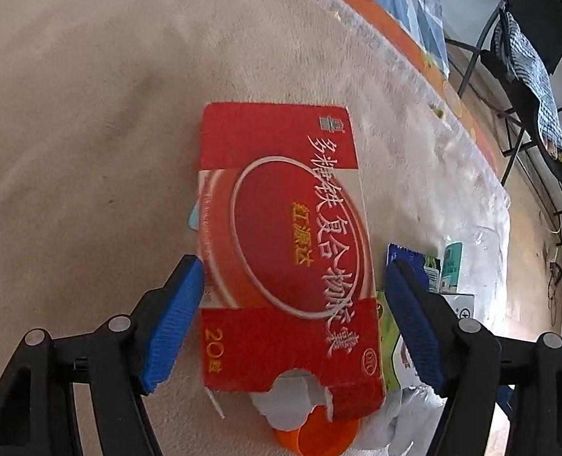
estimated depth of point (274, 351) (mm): 120
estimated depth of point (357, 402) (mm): 118
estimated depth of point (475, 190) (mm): 331
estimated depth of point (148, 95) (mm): 146
